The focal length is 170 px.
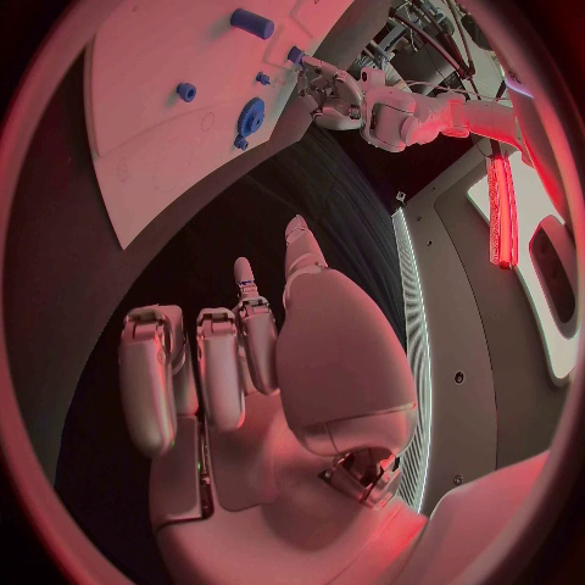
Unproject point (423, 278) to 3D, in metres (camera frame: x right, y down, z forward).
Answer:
(1.454, -0.119, 1.396)

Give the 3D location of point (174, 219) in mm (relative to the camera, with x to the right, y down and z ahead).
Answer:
(-201, -104, 243)

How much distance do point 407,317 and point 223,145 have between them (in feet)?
5.825

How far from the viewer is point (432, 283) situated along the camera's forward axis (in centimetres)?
127.5

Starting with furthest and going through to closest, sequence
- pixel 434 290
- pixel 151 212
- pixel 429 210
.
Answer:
pixel 429 210 → pixel 434 290 → pixel 151 212

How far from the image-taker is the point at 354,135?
6.074ft

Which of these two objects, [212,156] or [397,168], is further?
[397,168]

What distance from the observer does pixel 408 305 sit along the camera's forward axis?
4.637 feet

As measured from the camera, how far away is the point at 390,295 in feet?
4.468

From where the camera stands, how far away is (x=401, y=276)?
1.660 meters

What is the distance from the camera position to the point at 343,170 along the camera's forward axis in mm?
1661

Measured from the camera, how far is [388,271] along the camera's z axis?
148.4cm

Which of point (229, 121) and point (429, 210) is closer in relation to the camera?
point (229, 121)

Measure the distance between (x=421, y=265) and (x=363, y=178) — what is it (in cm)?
129.1

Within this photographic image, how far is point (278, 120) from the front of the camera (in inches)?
13.78

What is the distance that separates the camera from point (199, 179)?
22.1 cm

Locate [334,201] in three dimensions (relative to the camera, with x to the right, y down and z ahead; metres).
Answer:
(0.397, -0.610, 1.268)

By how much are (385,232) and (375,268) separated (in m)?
0.776

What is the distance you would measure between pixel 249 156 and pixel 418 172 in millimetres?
2752

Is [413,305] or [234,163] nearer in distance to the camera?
[234,163]

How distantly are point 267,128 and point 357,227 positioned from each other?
1.271 meters

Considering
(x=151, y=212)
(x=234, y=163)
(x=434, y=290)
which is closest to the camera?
(x=151, y=212)

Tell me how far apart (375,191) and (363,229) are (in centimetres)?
129.2
